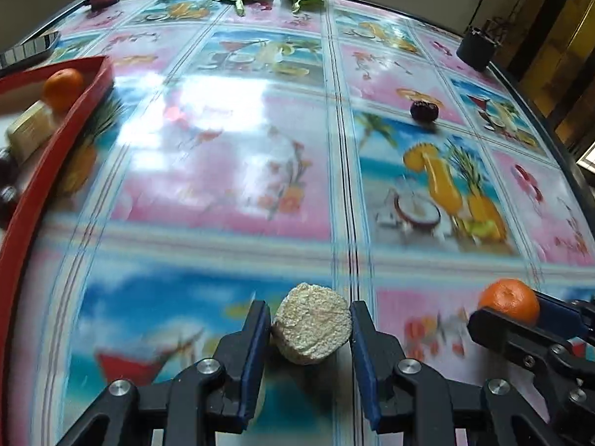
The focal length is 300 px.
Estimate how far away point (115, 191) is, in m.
0.150
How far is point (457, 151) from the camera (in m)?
0.232
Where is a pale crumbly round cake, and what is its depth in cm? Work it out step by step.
Location: (313, 329)
Edge pixels: (284, 297), (337, 350)
Size in pixels = sqrt((337 - 284)**2 + (350 - 297)**2) = 75 px
Physical size ~ 2.7 cm
Depth = focal length * physical size / size in pixels = 300 * 2.7 / 75 = 10.8 cm
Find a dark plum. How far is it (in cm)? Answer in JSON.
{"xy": [424, 111], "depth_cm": 23.4}
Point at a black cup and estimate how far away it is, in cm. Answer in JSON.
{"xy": [478, 46], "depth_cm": 35.7}
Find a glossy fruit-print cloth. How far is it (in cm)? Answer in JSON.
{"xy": [224, 174], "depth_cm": 17.0}
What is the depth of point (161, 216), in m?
0.148
